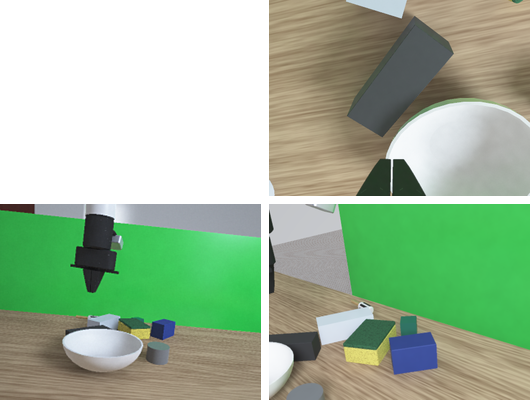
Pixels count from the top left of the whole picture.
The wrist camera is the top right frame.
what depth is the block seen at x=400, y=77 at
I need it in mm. 219 millimeters
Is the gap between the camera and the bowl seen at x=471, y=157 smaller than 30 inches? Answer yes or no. yes
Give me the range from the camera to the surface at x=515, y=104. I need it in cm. 26.5 centimeters
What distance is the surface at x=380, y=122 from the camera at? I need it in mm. 240 millimeters
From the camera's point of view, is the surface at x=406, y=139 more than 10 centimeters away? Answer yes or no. yes
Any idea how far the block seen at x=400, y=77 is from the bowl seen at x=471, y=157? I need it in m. 0.136 meters
